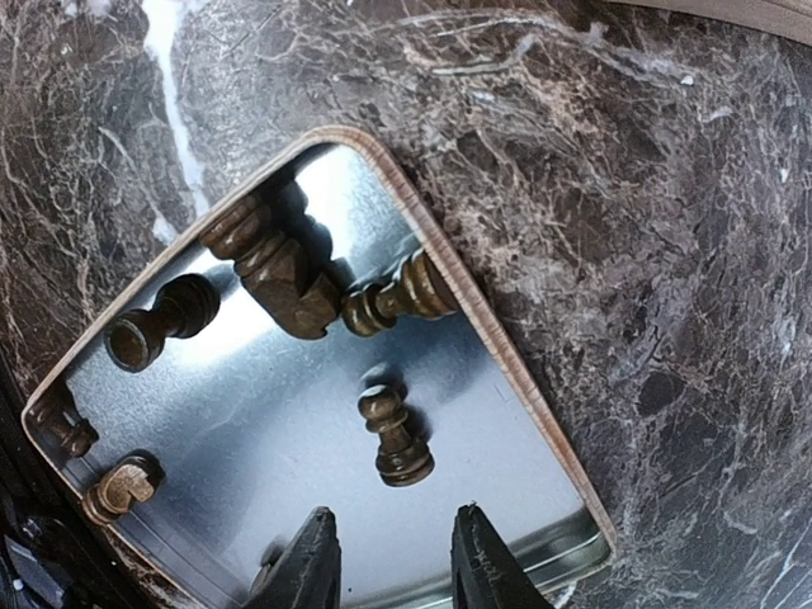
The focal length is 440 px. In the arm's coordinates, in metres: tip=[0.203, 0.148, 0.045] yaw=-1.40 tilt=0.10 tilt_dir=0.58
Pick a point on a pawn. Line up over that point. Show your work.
Pawn: at (187, 303)
Where the gripper would land: (398, 472)
Error right in the image: about -0.055 m
Error up in the image: about 0.046 m
Image right, in the arm's axes = (cos(yaw), sin(yaw)) = (cos(-1.40), sin(-1.40)) = (0.170, -0.985)
Image up, in the arm's axes = (-sin(yaw), cos(yaw)) = (0.985, 0.170)
Move = error right * image right + error up * image up = -0.055 * (0.170, -0.985) + 0.046 * (0.985, 0.170) = (0.036, 0.062) m
New position = tip + move = (0.203, 0.148) + (0.036, 0.062) = (0.239, 0.210) m
Distance to move = sqrt(0.036^2 + 0.062^2) = 0.072 m
Already lined up (within 0.02 m)? 0.072 >= 0.02, so no
